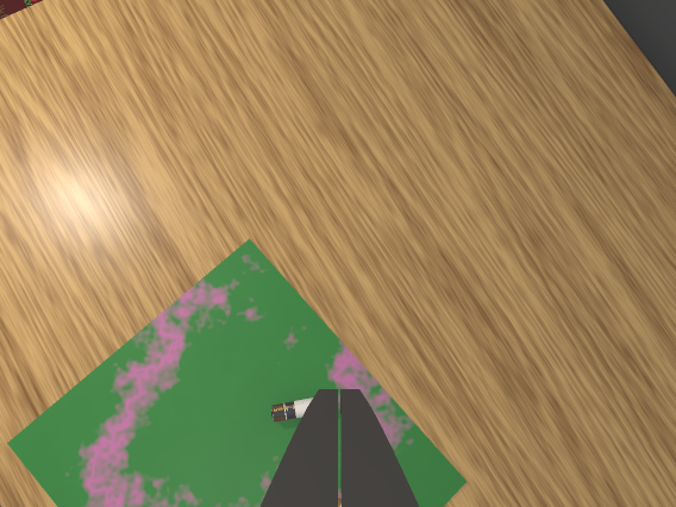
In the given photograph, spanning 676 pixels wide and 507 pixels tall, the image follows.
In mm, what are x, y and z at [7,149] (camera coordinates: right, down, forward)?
(-309, -97, 449)

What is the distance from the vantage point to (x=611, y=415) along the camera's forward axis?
0.46 meters

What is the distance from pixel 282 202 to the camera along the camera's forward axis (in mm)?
463

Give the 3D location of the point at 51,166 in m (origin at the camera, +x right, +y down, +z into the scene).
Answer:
(-0.268, -0.082, 0.450)

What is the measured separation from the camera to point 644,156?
0.51 meters

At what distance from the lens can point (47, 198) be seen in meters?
0.44

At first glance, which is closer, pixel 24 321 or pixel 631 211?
pixel 24 321

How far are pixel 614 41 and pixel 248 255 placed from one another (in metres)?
0.46

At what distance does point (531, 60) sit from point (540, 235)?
190mm

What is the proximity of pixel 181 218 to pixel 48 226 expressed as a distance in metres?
0.12

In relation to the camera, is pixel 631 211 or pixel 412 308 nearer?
pixel 412 308

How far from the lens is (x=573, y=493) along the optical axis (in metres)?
0.44

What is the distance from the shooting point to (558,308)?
0.47 meters

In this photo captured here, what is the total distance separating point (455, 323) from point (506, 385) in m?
0.07

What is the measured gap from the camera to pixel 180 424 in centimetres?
41.8

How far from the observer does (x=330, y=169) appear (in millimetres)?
474

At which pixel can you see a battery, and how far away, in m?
(289, 410), 0.415 m

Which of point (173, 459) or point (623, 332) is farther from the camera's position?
point (623, 332)
